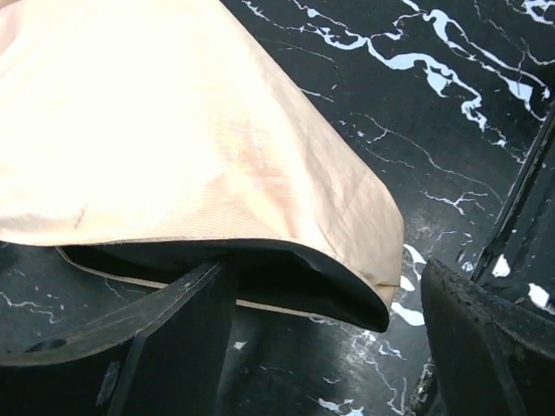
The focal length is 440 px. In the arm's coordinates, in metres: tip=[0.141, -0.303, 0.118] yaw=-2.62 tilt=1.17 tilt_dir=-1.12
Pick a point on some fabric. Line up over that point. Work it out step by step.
Fabric: at (126, 143)
Where the gripper would land: (326, 266)
Error right in the picture ≈ -0.070 m
Error up in the picture ≈ 0.040 m
Picture right, in the arm's axes = (cos(yaw), sin(yaw)) = (cos(-2.62), sin(-2.62)) = (-0.867, -0.498)
Picture up, in the arm's axes = (-sin(yaw), cos(yaw)) = (0.498, -0.867)
Move = error right × picture right + error up × picture up = -0.070 × (-0.867, -0.498) + 0.040 × (0.498, -0.867) = (0.081, 0.000) m
New position = tip + move = (0.141, -0.303) + (0.081, 0.000) = (0.222, -0.303) m
Length of the move = √(0.081² + 0.000²) = 0.081 m
Lined up before moving (within 0.02 m)? 0.081 ≥ 0.02, so no
